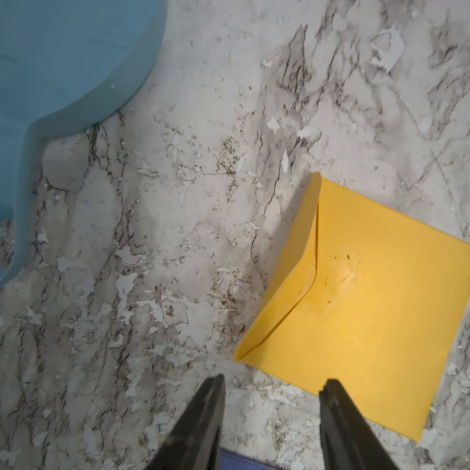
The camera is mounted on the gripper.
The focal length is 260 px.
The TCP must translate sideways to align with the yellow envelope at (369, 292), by 2.2 in to the right.
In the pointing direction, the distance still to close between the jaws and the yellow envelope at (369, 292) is 2.2 in.
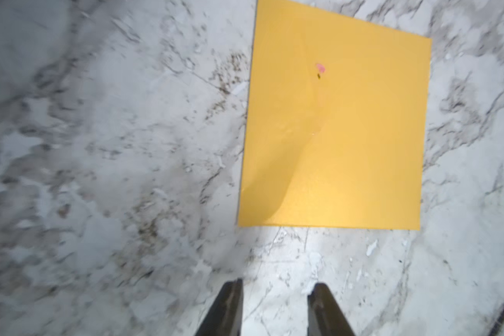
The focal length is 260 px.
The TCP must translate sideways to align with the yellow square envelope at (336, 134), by 1.4 in to the right.
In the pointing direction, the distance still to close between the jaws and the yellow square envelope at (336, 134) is 2.6 in.
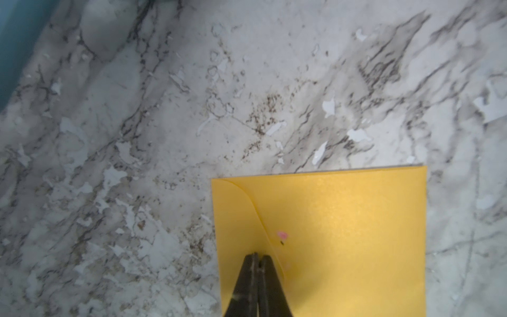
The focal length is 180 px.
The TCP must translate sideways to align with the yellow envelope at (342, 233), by 1.7 in to the right.
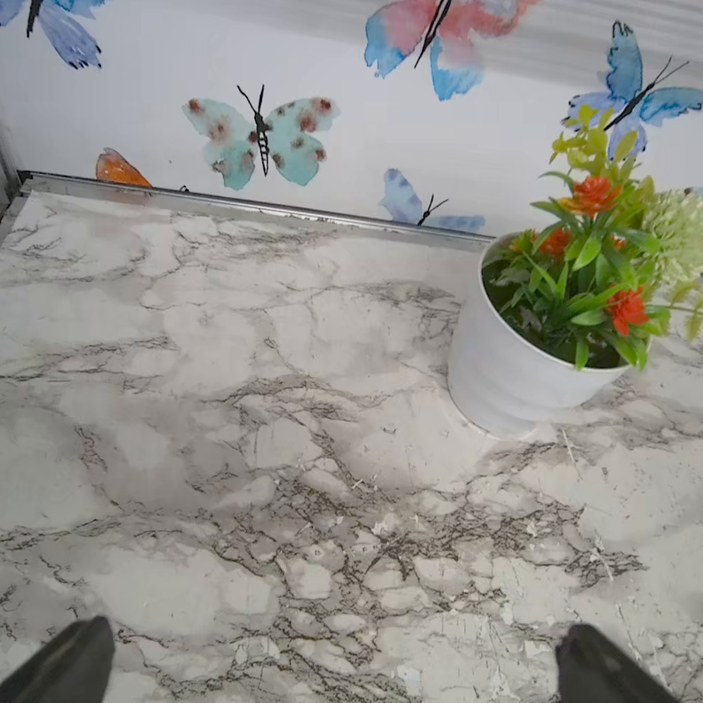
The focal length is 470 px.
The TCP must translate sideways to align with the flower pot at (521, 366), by 5.1 in to the right.
